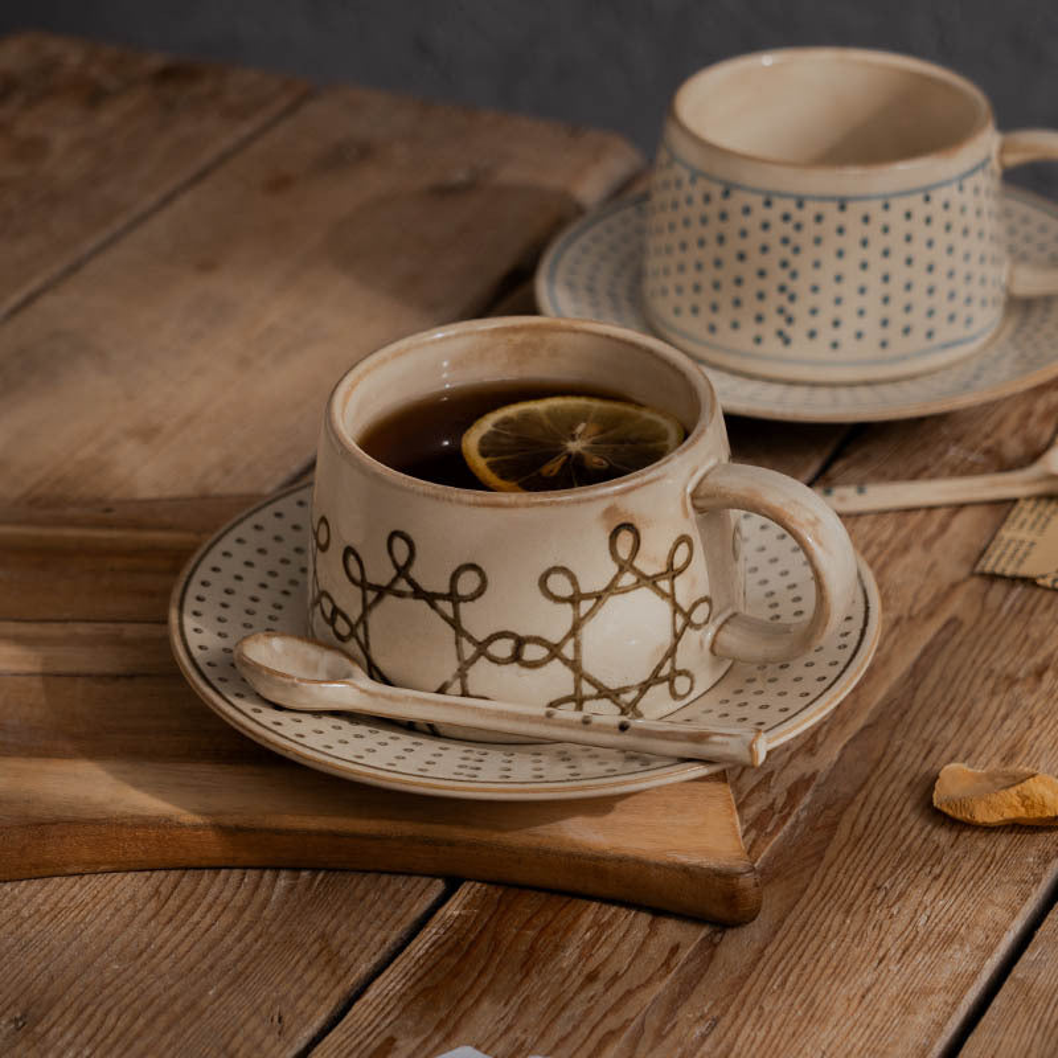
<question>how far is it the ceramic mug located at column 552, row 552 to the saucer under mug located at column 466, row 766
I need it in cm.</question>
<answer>4.9</answer>
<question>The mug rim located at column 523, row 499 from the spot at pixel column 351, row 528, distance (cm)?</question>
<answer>4.3</answer>
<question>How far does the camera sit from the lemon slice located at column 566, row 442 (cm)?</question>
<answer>54.1</answer>
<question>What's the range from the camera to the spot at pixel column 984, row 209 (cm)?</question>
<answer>65.5</answer>
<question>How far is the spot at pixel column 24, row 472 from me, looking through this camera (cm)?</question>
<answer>65.7</answer>
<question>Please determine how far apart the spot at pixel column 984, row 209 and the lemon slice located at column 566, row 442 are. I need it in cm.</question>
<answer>17.8</answer>
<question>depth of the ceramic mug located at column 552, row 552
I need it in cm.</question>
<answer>49.1</answer>
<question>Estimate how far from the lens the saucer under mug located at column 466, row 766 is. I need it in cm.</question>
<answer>49.8</answer>
